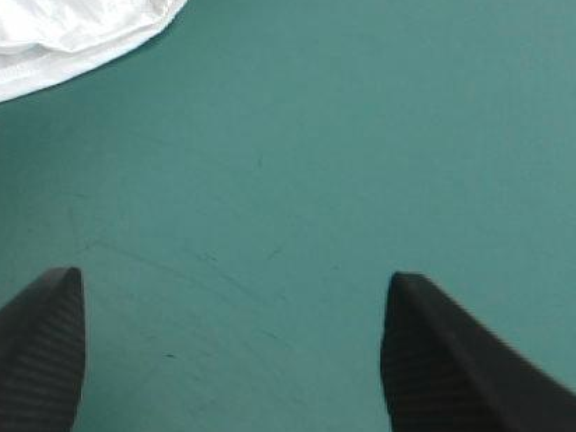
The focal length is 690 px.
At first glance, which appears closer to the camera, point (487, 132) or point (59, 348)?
point (59, 348)

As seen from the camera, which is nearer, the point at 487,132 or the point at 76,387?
the point at 76,387

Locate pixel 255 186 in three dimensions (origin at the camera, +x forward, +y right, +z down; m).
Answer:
(0.406, -0.019, -0.017)

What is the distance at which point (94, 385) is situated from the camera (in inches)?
13.86

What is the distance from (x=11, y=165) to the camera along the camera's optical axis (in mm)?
361

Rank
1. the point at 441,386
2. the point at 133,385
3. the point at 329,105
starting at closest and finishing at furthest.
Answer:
the point at 441,386, the point at 133,385, the point at 329,105

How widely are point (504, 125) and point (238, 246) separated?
0.668 ft

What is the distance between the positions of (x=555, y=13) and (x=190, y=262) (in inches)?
12.91

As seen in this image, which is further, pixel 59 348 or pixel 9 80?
pixel 9 80

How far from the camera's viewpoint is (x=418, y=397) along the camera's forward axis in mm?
109

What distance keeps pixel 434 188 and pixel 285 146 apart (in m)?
0.10

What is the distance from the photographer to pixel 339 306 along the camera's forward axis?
1.329ft

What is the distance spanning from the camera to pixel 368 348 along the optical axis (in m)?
0.41

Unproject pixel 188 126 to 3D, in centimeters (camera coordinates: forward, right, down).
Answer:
(40.1, -5.9, -5.2)

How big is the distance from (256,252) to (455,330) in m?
0.30

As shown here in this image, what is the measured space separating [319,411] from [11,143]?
220mm

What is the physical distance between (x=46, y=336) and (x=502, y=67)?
1.452 ft

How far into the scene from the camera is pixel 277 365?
38.6cm

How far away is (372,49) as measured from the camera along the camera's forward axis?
456mm

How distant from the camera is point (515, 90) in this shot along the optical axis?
482mm

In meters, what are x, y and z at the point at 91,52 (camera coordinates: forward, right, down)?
(0.389, -0.115, -0.095)

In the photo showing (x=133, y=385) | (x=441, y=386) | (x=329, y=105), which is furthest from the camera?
(x=329, y=105)

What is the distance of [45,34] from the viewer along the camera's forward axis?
0.38 meters
